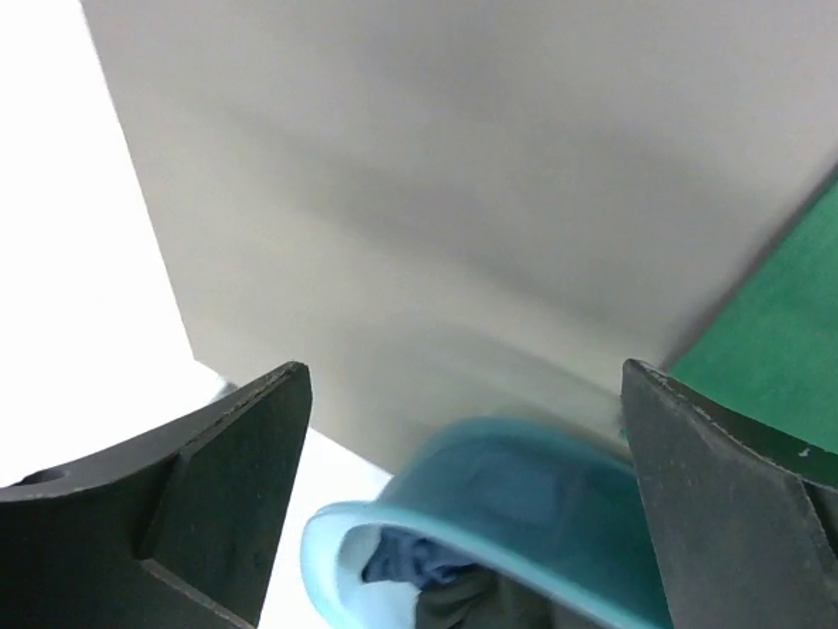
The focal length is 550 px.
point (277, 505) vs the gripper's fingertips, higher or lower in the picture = lower
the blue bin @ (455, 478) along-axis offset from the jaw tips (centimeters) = 2
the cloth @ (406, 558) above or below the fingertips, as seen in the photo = below
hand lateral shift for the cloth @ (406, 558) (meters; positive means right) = -0.03
